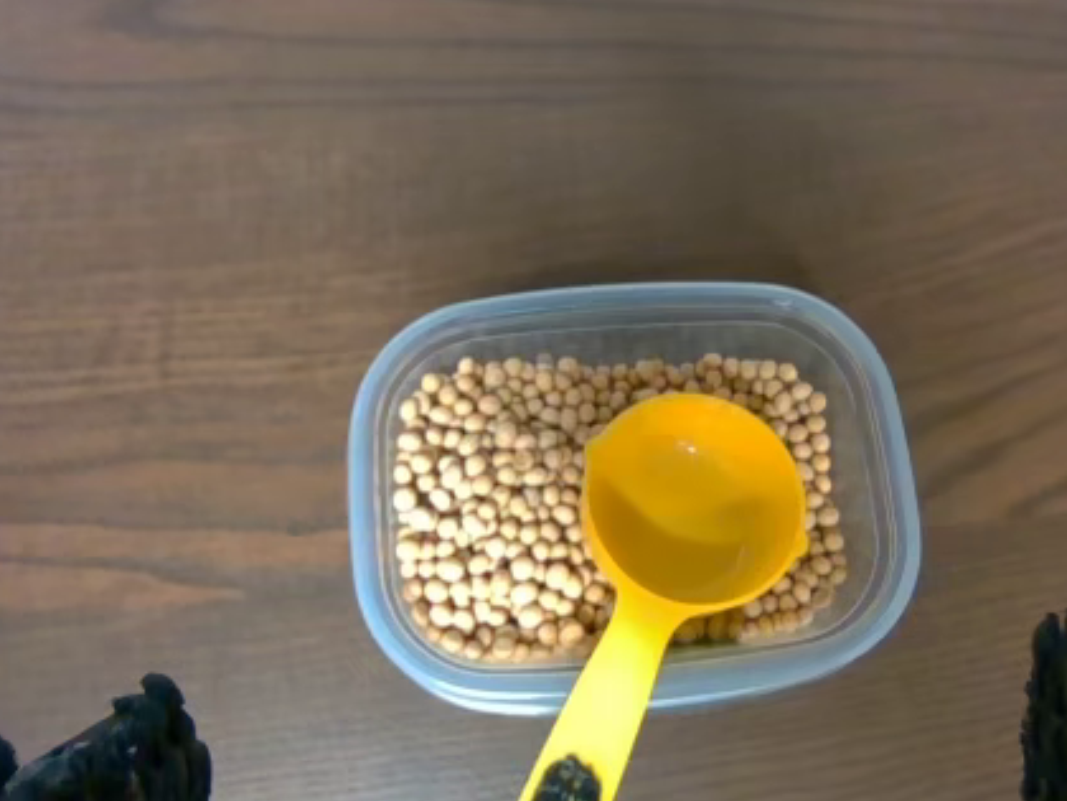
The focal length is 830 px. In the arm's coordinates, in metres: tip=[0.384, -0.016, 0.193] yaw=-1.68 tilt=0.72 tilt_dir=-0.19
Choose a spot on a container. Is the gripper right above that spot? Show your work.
Container: at (674, 321)
Going straight down, the gripper lands at: (551, 710)
Gap right in the image ≈ 0.037 m
Gap up in the image ≈ 0.115 m
Image right, in the arm's axes = (cos(yaw), sin(yaw)) = (cos(-1.68), sin(-1.68)) = (-0.109, -0.994)
Image up, in the arm's axes = (-sin(yaw), cos(yaw)) = (0.994, -0.109)
Move = gap right * image right + gap up * image up = 0.037 * (-0.109, -0.994) + 0.115 * (0.994, -0.109) = (0.110, -0.049) m
New position = tip + move = (0.384, -0.016) + (0.110, -0.049) = (0.494, -0.065) m
Length of the move = sqrt(0.110^2 + (-0.049)^2) = 0.120 m
Lined up (within 0.02 m)? 0.120 >= 0.02, so no
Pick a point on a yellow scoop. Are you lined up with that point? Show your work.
Yellow scoop: at (697, 497)
Going straight down, the gripper lands at: (551, 710)
Gap right in the image ≈ 0.044 m
Gap up in the image ≈ 0.061 m
Image right, in the arm's axes = (cos(yaw), sin(yaw)) = (cos(-1.68), sin(-1.68)) = (-0.109, -0.994)
Image up, in the arm's axes = (-sin(yaw), cos(yaw)) = (0.994, -0.109)
Move = gap right * image right + gap up * image up = 0.044 * (-0.109, -0.994) + 0.061 * (0.994, -0.109) = (0.056, -0.050) m
New position = tip + move = (0.384, -0.016) + (0.056, -0.050) = (0.440, -0.066) m
Length of the move = sqrt(0.056^2 + (-0.050)^2) = 0.075 m
Lined up (within 0.02 m)? 0.075 >= 0.02, so no
